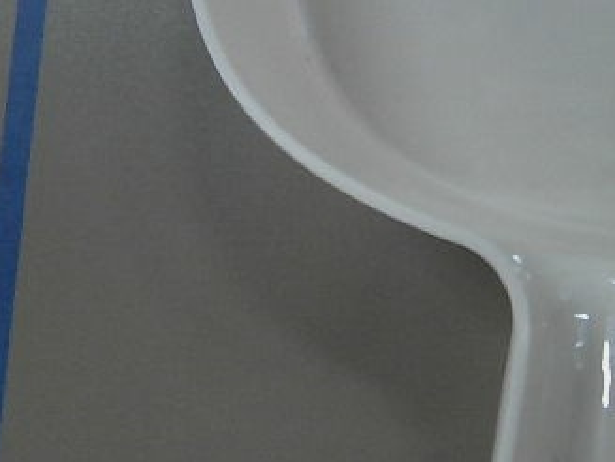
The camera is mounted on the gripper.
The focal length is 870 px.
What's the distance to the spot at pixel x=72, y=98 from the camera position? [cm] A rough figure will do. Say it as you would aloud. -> twenty-eight centimetres
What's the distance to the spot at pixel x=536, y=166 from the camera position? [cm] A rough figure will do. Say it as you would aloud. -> twenty-three centimetres
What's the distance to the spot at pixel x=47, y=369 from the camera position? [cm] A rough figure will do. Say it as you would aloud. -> twenty-seven centimetres
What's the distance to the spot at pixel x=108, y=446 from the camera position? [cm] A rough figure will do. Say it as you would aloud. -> twenty-six centimetres
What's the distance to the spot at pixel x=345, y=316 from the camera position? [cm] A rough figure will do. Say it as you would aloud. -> twenty-five centimetres
